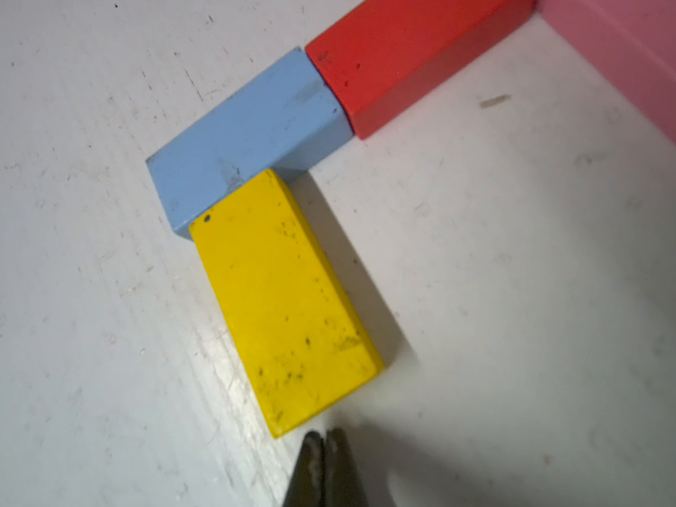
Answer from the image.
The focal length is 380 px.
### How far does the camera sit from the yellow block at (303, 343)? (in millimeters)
92 millimeters

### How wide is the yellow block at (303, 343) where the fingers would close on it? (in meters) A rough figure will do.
0.03 meters

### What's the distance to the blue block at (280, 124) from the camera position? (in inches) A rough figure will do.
4 inches

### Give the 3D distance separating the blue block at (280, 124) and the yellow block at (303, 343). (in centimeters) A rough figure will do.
6 centimeters

